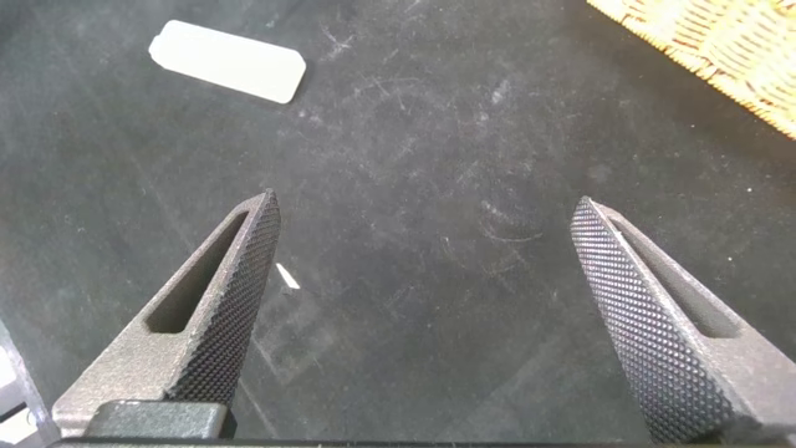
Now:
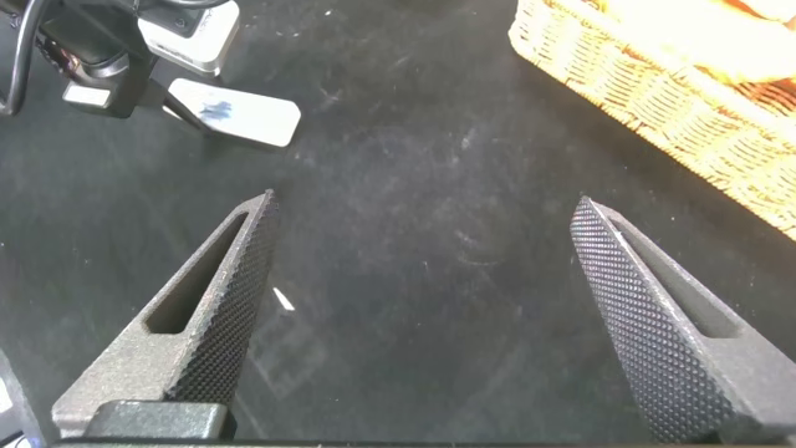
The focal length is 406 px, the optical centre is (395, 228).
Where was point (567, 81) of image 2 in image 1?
[624, 19]
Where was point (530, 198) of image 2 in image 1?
[572, 163]
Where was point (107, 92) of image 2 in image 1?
moved
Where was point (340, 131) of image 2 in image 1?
[350, 83]
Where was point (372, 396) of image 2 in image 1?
[384, 385]
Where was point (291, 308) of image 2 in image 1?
[296, 286]
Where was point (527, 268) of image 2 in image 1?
[566, 245]
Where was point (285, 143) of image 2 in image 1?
[288, 99]
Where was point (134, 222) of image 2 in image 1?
[128, 187]
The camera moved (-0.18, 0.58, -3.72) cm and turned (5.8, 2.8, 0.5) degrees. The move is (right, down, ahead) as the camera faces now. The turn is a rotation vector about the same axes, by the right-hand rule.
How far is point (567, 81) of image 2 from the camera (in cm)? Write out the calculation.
In image 1: (624, 19)
Lens distortion: small
With the camera's turn undone = (624, 19) rotated by (-5.8, -2.8, -0.5) degrees = (588, 71)
Parallax in x = 588 - 567 = 21 px
Pixels from centre = 588 - 395 = 193 px
Depth = (focal length · move right - pixels from centre · move ahead) / parallax = (406 · (-0.18) - 193 · (-3.72)) / 21 = (-73.08 - (-717.96)) / 21 = 644.88 / 21 = 30.7 cm
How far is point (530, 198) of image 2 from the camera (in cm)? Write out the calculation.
In image 1: (572, 163)
Lens distortion: small
With the camera's turn undone = (572, 163) rotated by (-5.8, -2.8, -0.5) degrees = (547, 204)
Parallax in x = 547 - 530 = 17 px
Pixels from centre = 547 - 395 = 152 px
Depth = (focal length · move right - pixels from centre · move ahead) / parallax = (406 · (-0.18) - 152 · (-3.72)) / 17 = (-73.08 - (-565.44)) / 17 = 492.36 / 17 = 29.0 cm
